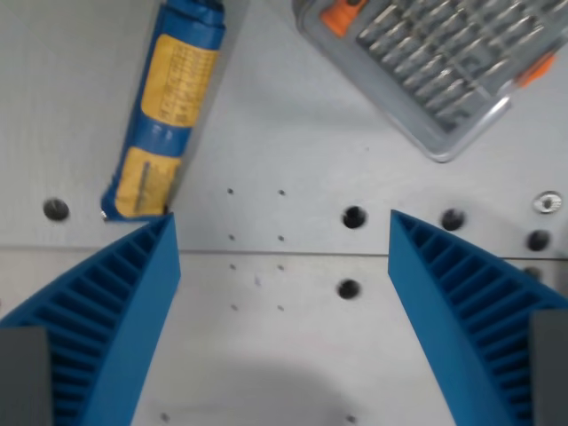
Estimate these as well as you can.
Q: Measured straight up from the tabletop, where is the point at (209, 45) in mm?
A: Its height is 29 millimeters.
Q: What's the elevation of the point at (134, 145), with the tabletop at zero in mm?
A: It's 28 millimeters up.
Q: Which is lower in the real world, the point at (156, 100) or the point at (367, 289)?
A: It's the point at (367, 289).
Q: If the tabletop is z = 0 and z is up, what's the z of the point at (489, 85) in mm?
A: It's 16 millimeters up.
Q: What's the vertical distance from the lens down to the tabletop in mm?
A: The camera is at 347 millimeters.
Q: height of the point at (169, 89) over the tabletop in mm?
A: It's 31 millimeters up.
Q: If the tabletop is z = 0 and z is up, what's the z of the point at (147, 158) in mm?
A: Its height is 31 millimeters.
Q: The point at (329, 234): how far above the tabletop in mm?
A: Its height is 0 millimeters.
